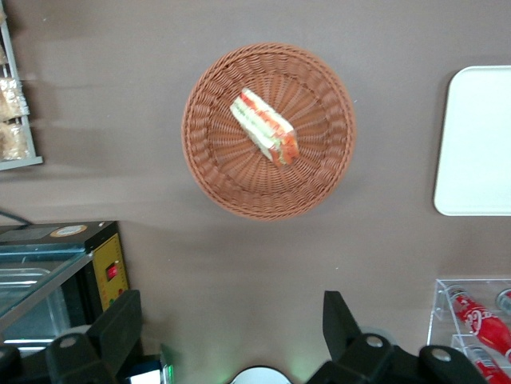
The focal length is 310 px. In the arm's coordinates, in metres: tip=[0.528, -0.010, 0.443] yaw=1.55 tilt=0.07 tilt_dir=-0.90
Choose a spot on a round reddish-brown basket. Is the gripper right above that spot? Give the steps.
Round reddish-brown basket: at (208, 171)
Where the gripper would land: (262, 175)
Error right in the picture ≈ -0.097 m
Error up in the picture ≈ 0.011 m
Picture right, in the arm's axes = (cos(yaw), sin(yaw)) = (cos(1.55), sin(1.55)) = (0.021, 1.000)
Picture up, in the arm's axes = (-sin(yaw), cos(yaw)) = (-1.000, 0.021)
Move = error right · picture right + error up · picture up = -0.097 · (0.021, 1.000) + 0.011 · (-1.000, 0.021) = (-0.013, -0.097) m
Goal = tip + move = (0.528, -0.010) + (-0.013, -0.097) = (0.515, -0.107) m
Distance to move = √((-0.013)² + (-0.097)²) = 0.098 m
Lined up (within 0.02 m)? 0.098 ≥ 0.02, so no
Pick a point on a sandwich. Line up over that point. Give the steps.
Sandwich: at (263, 126)
Where the gripper would land: (262, 175)
Error right in the picture ≈ 0.005 m
Error up in the picture ≈ 0.089 m
Picture right, in the arm's axes = (cos(yaw), sin(yaw)) = (cos(1.55), sin(1.55)) = (0.021, 1.000)
Picture up, in the arm's axes = (-sin(yaw), cos(yaw)) = (-1.000, 0.021)
Move = error right · picture right + error up · picture up = 0.005 · (0.021, 1.000) + 0.089 · (-1.000, 0.021) = (-0.089, 0.007) m
Goal = tip + move = (0.528, -0.010) + (-0.089, 0.007) = (0.439, -0.003) m
Distance to move = √((-0.089)² + 0.007²) = 0.089 m
Lined up to begin with (within 0.02 m)? 0.089 ≥ 0.02, so no
